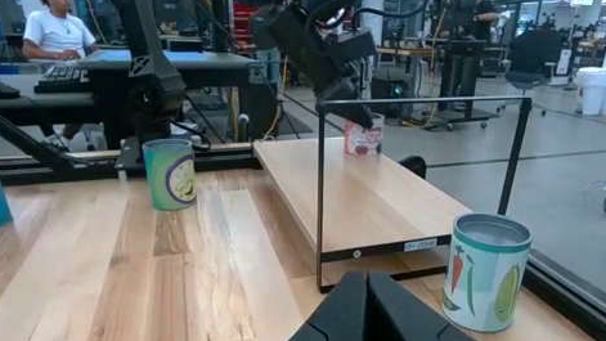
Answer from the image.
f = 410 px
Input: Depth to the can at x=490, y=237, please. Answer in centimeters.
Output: It's 35.6 centimeters away.
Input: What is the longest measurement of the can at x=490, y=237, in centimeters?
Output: 10.2 centimeters.
